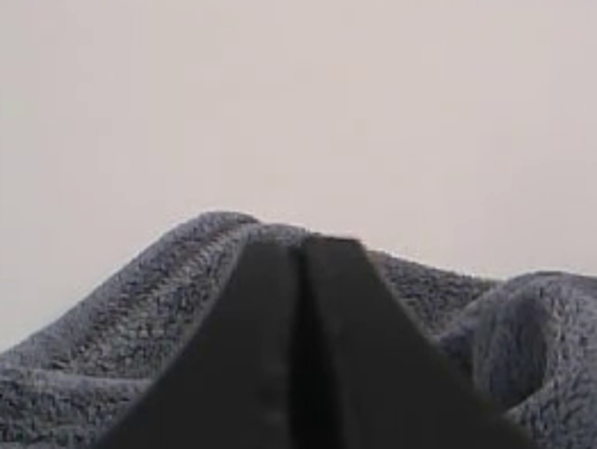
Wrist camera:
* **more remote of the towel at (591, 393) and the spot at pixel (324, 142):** spot at pixel (324, 142)
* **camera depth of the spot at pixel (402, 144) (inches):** 19.5
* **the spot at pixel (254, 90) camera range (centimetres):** 52.5
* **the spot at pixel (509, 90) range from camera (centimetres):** 53.0
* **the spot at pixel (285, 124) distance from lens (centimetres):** 50.4
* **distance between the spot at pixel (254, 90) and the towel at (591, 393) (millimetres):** 275
